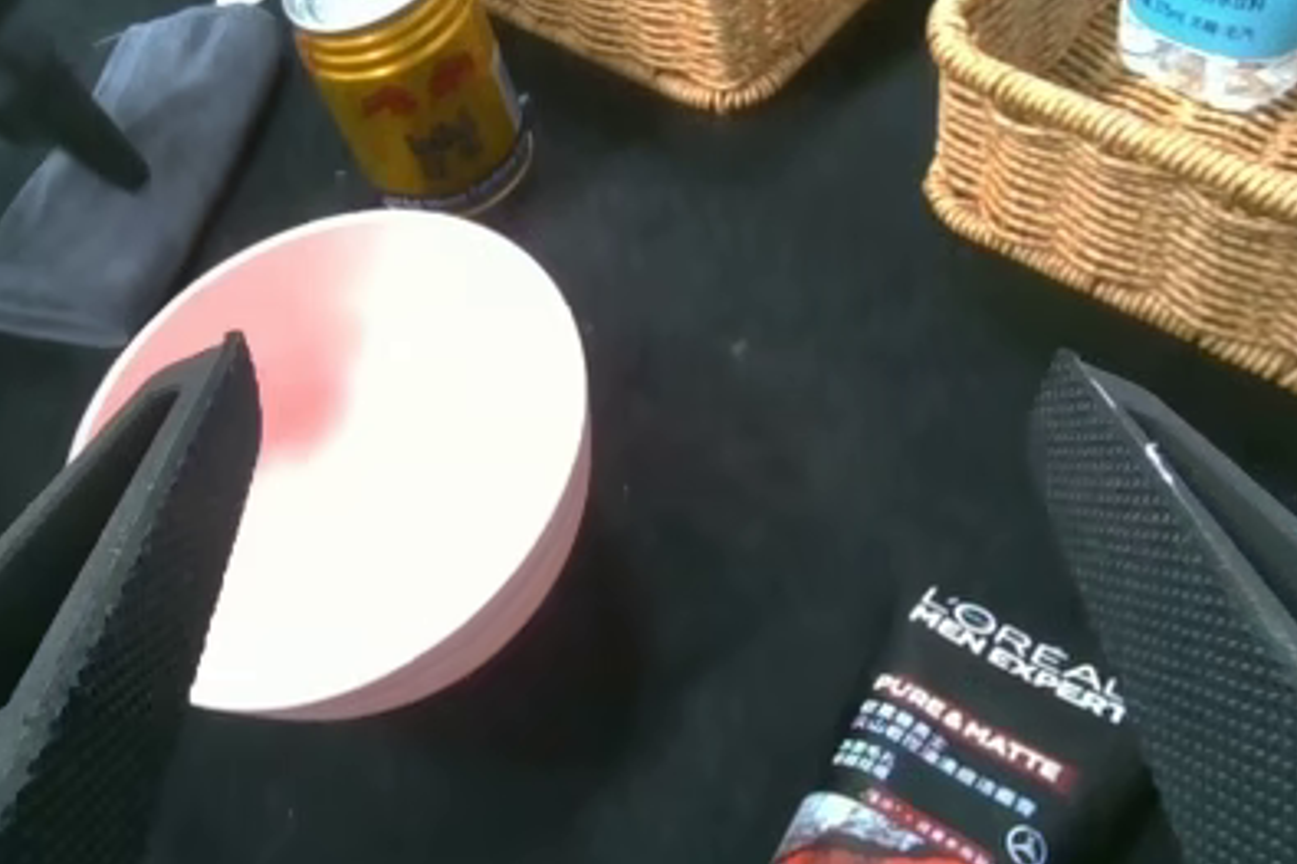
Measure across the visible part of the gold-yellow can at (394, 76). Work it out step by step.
Actual span ≈ 6.0 cm
Opposite edges: (334, 107), (490, 29)
Apparent span = sqrt((490 - 334)^2 + (107 - 29)^2) = 174 px
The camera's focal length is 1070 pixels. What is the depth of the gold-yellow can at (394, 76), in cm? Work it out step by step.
Depth = focal length * actual span / apparent span = 1070 * 6.0 / 174 = 36.9 cm
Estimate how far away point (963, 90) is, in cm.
30.9
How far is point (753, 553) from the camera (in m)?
0.310
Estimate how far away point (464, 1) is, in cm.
35.7
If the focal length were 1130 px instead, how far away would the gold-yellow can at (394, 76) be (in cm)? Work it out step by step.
Depth = focal length * actual span / apparent span = 1130 * 6.0 / 174 = 39.0 cm
